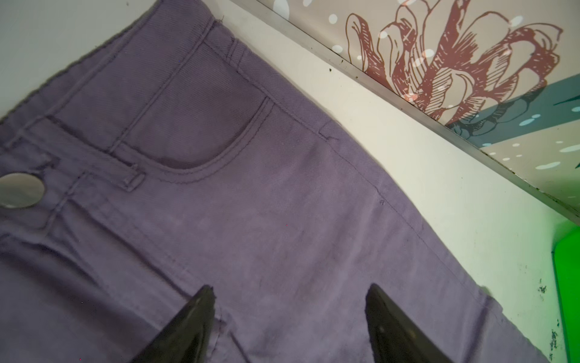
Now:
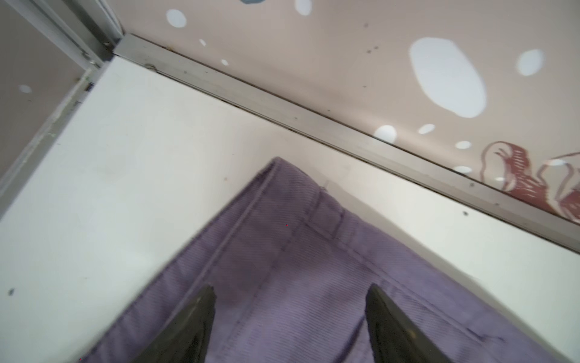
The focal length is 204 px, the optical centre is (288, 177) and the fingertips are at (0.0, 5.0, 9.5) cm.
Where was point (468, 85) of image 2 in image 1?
out of view
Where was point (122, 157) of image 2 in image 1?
out of view
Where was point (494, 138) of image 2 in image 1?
[348, 10]
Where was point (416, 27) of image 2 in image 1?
out of view
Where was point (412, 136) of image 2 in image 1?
[300, 11]
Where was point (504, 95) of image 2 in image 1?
out of view
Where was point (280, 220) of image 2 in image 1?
[178, 30]
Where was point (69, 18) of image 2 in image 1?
out of view
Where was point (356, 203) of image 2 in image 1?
[250, 48]
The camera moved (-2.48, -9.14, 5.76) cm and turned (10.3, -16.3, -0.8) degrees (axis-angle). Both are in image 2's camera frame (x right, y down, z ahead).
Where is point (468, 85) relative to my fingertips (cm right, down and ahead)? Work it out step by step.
Match in image 1: out of view, so can't triangulate
Depth by eye ≈ 11.8 cm
Right of the camera ≈ 10.5 cm
Down from the camera ≈ -5.0 cm
From the fingertips = (right, down, depth) - fingertips = (10.5, -5.0, 11.8) - (0.0, 5.0, 9.5) = (10.5, -10.0, 2.3) cm
Is that point where the fingertips would close? no
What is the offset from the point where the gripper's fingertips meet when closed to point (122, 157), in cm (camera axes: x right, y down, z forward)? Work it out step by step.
Match in image 1: out of view, so can't triangulate
Depth by eye ≈ 13.7 cm
Right of the camera = (x - centre x) · depth / focal length = (122 - 288) · 13.7 / 204 = -11.1 cm
Down from the camera = (y - centre y) · depth / focal length = (157 - 177) · 13.7 / 204 = -1.3 cm
From the fingertips = (right, down, depth) - fingertips = (-11.1, -1.3, 13.7) - (0.0, 5.0, 9.5) = (-11.1, -6.3, 4.2) cm
Is that point where the fingertips would close? no
